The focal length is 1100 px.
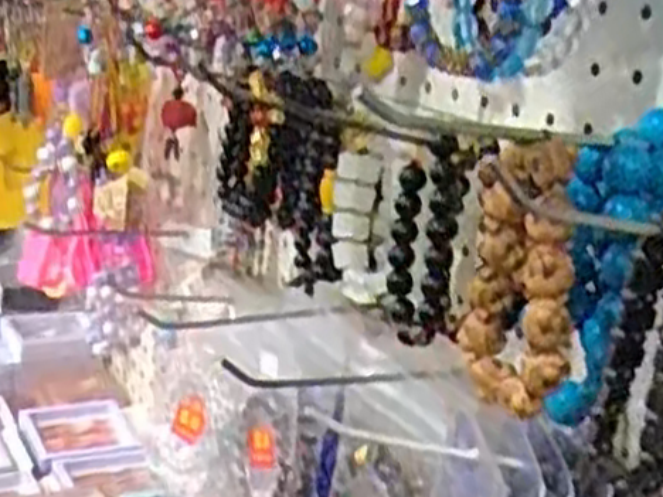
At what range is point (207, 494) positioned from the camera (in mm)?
650

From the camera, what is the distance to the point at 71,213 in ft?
2.390

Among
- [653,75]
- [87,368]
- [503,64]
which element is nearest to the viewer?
[503,64]

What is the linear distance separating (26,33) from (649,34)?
0.543m

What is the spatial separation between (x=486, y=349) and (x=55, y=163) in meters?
0.414

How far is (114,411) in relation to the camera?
974 millimetres

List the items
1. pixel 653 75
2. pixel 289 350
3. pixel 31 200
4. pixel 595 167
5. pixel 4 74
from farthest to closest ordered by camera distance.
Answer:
pixel 4 74, pixel 31 200, pixel 289 350, pixel 653 75, pixel 595 167

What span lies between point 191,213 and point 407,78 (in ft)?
1.093

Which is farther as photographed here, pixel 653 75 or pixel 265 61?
pixel 265 61

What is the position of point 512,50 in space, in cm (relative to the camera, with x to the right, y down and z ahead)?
(5.0, -5.5, 30.7)

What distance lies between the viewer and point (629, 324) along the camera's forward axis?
1.082 feet

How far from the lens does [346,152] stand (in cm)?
53.0

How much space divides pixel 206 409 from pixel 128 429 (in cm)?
33.7

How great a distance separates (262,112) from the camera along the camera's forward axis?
58.8 cm

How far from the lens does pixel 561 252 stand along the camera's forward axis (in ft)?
1.193

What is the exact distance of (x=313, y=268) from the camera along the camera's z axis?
0.570 metres

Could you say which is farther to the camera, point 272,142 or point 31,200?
point 31,200

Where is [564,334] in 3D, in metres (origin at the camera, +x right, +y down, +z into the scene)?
(0.077, 0.028, 0.363)

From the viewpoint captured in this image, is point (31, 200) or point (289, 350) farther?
point (31, 200)

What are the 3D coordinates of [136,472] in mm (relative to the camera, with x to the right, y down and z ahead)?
(-153, 175, 855)

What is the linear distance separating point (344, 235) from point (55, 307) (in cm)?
62.1

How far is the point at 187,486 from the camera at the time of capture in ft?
2.124

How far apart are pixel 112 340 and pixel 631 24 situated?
56.2cm
